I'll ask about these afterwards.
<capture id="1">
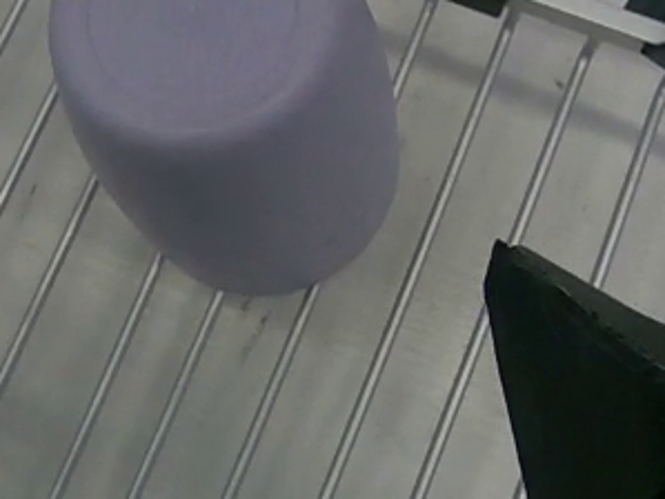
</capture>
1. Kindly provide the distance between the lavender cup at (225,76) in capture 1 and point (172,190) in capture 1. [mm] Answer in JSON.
{"result_mm": 25}
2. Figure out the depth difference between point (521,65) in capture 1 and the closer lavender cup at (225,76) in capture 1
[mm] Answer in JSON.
{"result_mm": 157}
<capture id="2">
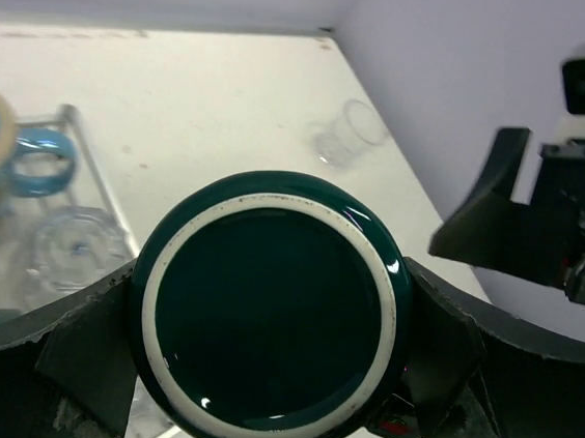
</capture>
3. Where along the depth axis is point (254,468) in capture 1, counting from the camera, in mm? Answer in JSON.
{"result_mm": 280}
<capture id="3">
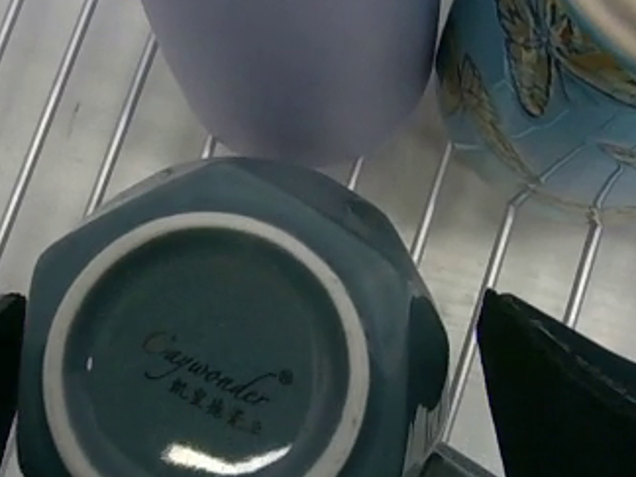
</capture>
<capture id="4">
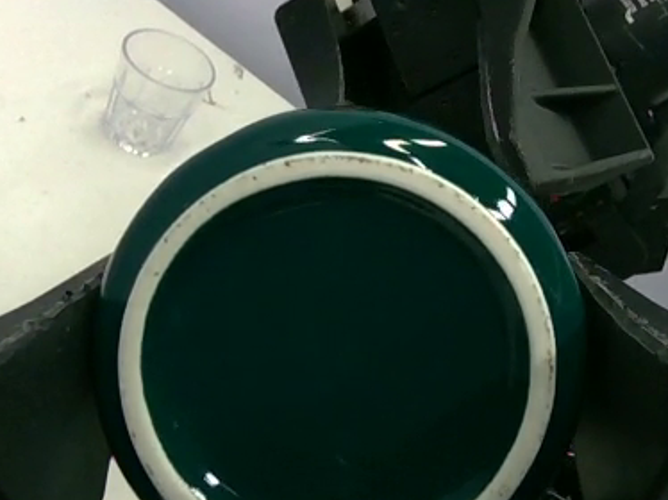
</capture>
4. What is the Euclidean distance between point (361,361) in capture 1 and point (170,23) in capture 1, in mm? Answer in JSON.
{"result_mm": 163}
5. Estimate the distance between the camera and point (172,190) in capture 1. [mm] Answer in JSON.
{"result_mm": 153}
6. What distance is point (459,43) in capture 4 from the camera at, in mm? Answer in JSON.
{"result_mm": 217}
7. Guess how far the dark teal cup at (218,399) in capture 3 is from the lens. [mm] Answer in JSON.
{"result_mm": 107}
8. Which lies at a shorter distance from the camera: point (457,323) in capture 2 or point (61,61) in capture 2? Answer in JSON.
{"result": "point (457,323) in capture 2"}
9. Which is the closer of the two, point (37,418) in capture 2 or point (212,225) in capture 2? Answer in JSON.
{"result": "point (37,418) in capture 2"}
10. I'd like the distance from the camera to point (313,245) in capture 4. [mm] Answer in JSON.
{"result_mm": 110}
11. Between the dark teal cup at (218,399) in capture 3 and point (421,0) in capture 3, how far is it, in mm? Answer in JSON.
{"result_mm": 96}
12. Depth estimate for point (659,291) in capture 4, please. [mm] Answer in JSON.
{"result_mm": 808}
